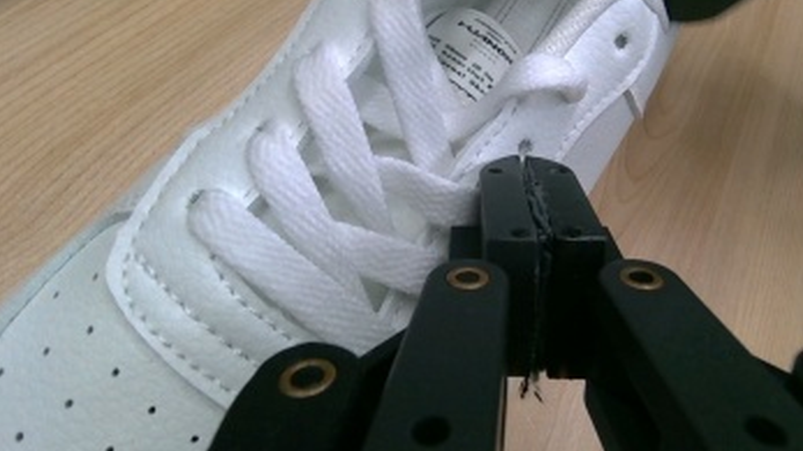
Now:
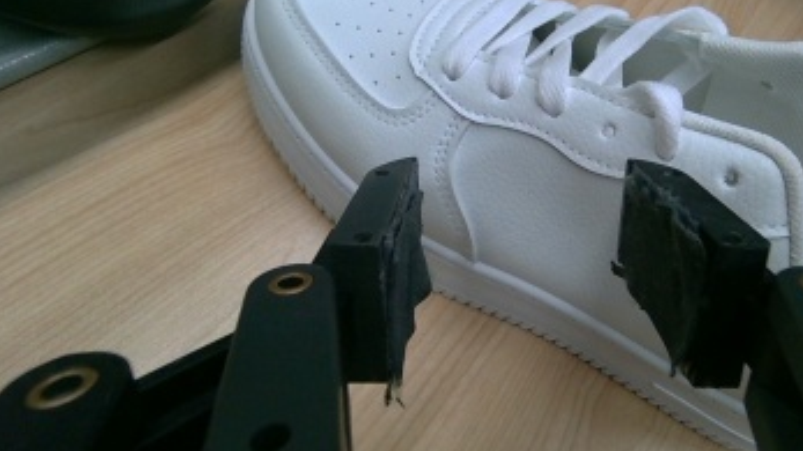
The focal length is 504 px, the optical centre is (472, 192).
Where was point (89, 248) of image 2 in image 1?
out of view
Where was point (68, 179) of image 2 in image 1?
out of view
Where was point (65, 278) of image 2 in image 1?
out of view
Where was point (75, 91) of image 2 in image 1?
out of view
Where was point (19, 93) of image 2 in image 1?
out of view
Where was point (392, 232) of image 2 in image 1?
on the gripper
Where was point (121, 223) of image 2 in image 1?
out of view
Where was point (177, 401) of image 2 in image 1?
on the gripper
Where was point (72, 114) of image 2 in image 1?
out of view
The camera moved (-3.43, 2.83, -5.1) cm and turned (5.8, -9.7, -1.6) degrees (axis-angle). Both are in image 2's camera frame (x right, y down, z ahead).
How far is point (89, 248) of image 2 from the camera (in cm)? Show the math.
Same point in image 1: out of view, so can't triangulate
Depth ≈ 16.3 cm
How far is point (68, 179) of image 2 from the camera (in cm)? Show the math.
Same point in image 1: out of view, so can't triangulate
Depth ≈ 17.1 cm
